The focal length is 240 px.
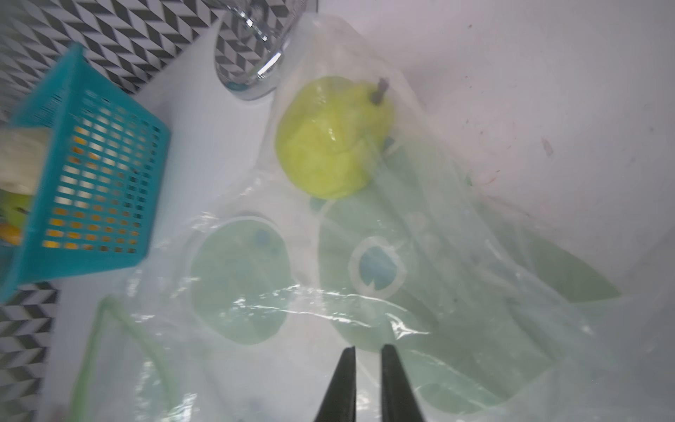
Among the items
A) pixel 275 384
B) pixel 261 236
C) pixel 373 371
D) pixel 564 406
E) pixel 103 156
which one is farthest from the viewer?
pixel 103 156

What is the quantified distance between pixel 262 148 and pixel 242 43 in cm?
12.0

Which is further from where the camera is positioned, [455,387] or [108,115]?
[108,115]

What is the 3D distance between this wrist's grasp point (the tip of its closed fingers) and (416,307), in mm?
58

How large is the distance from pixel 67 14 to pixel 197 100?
0.786ft

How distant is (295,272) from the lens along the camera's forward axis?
194 mm

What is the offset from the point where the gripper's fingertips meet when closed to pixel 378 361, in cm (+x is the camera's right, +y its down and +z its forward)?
(1.4, 3.5, 5.8)

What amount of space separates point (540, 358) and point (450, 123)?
0.445 feet

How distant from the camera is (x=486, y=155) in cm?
14.8

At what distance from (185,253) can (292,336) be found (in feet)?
0.568

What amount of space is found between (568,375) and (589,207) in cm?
7.9

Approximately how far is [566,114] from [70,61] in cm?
44.3

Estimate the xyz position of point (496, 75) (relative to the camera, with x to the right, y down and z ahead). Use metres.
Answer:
(0.096, -0.087, 0.155)

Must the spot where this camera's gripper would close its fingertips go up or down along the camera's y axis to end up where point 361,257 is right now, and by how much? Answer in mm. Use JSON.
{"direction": "up", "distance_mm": 25}

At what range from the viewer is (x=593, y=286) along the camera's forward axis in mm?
115

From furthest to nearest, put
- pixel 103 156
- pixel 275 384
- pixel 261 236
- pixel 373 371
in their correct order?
pixel 103 156 → pixel 261 236 → pixel 275 384 → pixel 373 371

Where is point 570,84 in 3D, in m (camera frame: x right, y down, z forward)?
(0.127, -0.072, 0.136)

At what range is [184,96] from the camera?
34.8cm

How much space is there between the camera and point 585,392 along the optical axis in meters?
0.109

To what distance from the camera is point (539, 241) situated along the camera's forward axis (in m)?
0.128

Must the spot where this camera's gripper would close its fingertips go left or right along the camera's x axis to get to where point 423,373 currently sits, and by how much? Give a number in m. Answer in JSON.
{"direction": "right", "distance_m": 0.038}

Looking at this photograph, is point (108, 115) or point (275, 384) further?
point (108, 115)

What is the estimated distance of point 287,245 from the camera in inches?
8.00

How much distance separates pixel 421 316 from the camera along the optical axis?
0.139 m

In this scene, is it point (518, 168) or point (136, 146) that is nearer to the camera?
point (518, 168)

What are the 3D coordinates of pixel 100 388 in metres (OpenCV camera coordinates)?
(-0.319, 0.203, 0.301)

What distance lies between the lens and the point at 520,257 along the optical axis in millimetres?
128
